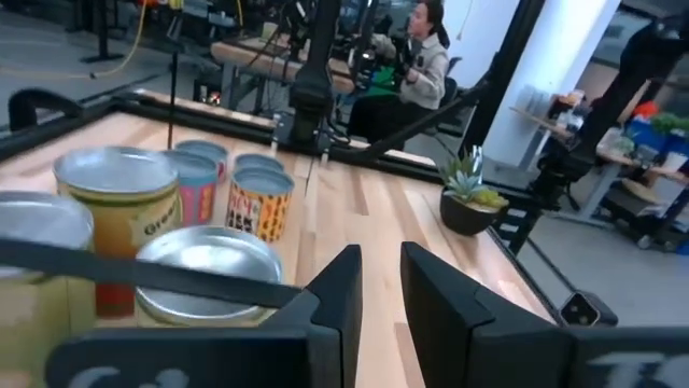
| depth order the point at x=517, y=121 vs the point at x=342, y=261 - farther | The point at x=517, y=121. |
| the point at x=93, y=52/the point at x=571, y=229 closer to camera | The point at x=571, y=229. |
| z offset the point at x=68, y=46 from the point at x=603, y=240 | 0.70 m. |
| direct distance the point at x=603, y=240–the point at x=672, y=243 | 0.64 m. |
| the point at x=672, y=243 distance from lens | 2.98 m. |
| distance from the point at x=68, y=46 to the point at x=517, y=121 | 4.78 m. |
